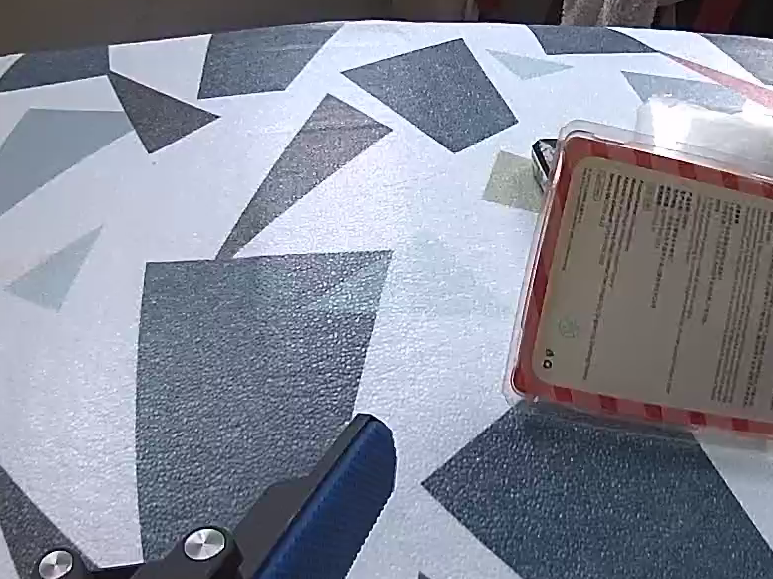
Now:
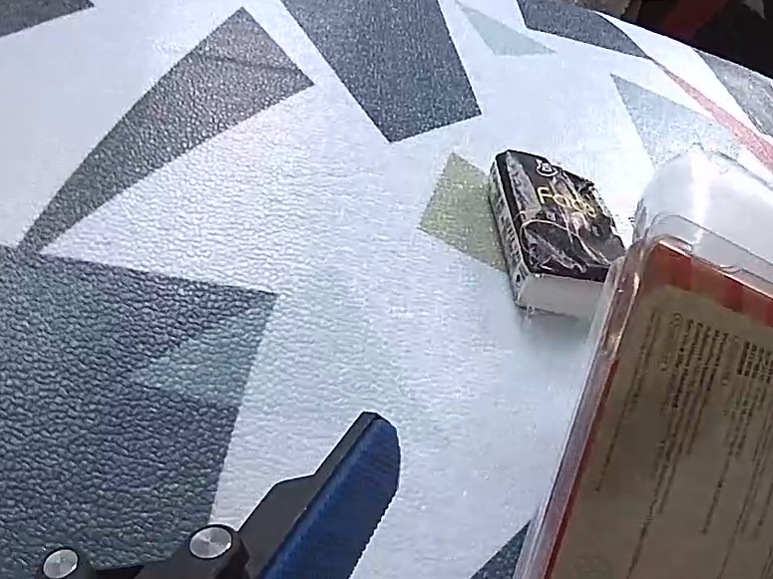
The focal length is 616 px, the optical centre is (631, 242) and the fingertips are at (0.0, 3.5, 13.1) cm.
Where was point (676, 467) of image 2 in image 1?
[618, 261]
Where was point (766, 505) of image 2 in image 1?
[709, 299]
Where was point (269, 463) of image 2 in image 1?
[398, 338]
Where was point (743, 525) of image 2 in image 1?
[689, 310]
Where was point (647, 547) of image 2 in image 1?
[605, 308]
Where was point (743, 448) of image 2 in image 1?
[675, 253]
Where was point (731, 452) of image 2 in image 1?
[664, 255]
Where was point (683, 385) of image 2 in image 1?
[613, 213]
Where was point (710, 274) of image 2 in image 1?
[621, 148]
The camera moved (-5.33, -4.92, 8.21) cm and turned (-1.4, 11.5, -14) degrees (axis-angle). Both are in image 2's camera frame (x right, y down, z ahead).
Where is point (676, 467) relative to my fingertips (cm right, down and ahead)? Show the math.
Match in image 1: (618, 261)
Lens distortion: small
Without the rotation = (618, 261) rotated by (1.4, -11.5, 14) degrees = (491, 227)
Shift in y = 227 - 467 = -240 px
Pixels from centre = 227 - 242 = -15 px
Depth = (focal length * move down - pixels from centre * move ahead) / shift = (616 * (-4.92) - (-15) * 8.21) / (-240) = (-3030.72 - (-123.15)) / (-240) = -2907.57 / (-240) = 12.1 cm
Right of the camera: about 0.9 cm
Down from the camera: about 4.7 cm
Offset = (right, down, depth) - fingertips = (0.9, 4.7, 12.1) - (0.0, 3.5, 13.1) = (0.9, 1.2, -1.0) cm
Would the fingertips close on that exact spot? yes
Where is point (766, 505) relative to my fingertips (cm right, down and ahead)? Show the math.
Match in image 1: (709, 299)
Lens distortion: too large to triangulate
Depth: about 14.3 cm
Right of the camera: about 3.4 cm
Down from the camera: about 6.7 cm
Offset = (right, down, depth) - fingertips = (3.4, 6.7, 14.3) - (0.0, 3.5, 13.1) = (3.4, 3.2, 1.2) cm
Would the fingertips close on that exact spot? no
